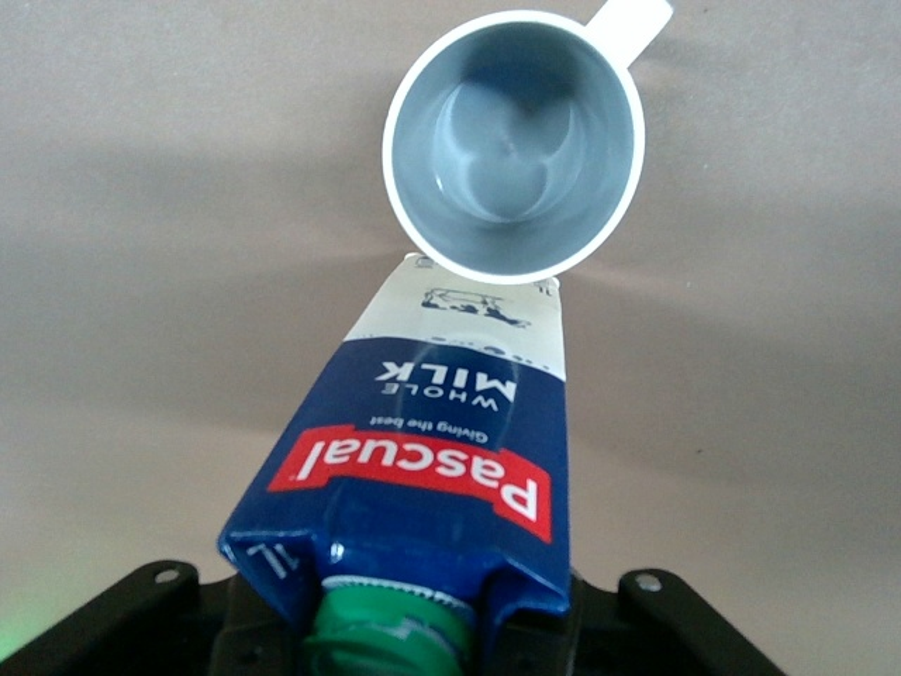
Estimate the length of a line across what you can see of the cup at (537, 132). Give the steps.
Actual size ≈ 7.7 cm
Edges: (392, 105), (642, 153)
Size in the image = √((642 − 392)² + (153 − 105)²) = 255 px
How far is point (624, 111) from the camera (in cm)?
16.6
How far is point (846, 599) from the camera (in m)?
0.33
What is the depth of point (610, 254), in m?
0.27
